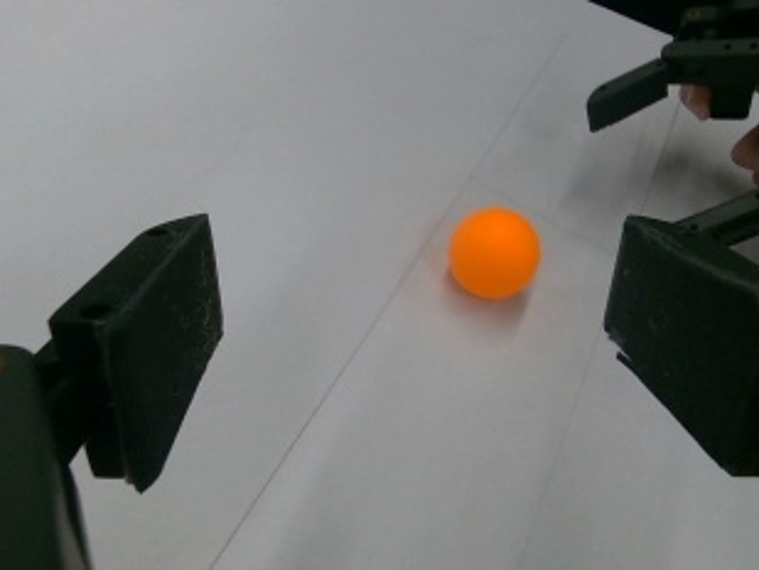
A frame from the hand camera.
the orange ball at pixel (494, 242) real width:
3.7 cm
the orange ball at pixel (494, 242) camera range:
22.1 cm
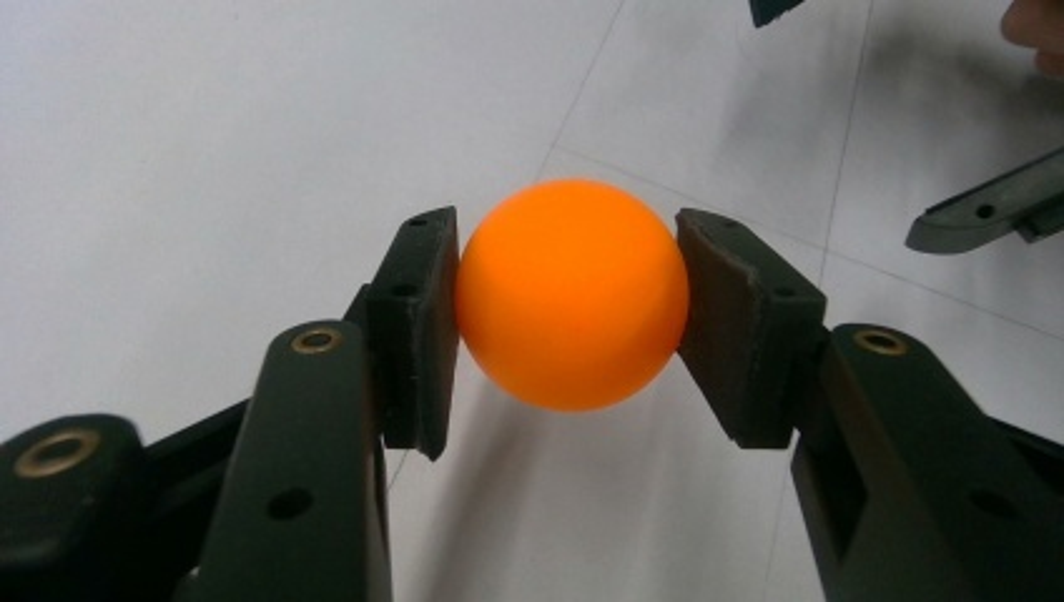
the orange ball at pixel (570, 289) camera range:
7.8 cm
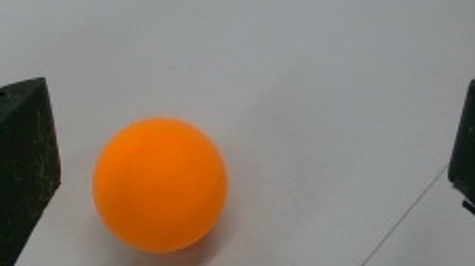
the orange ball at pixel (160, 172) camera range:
12.4 cm
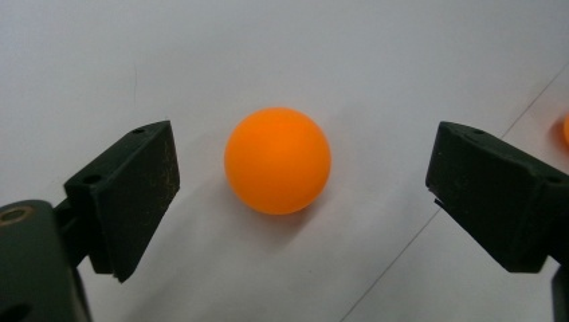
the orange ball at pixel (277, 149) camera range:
9.7 cm
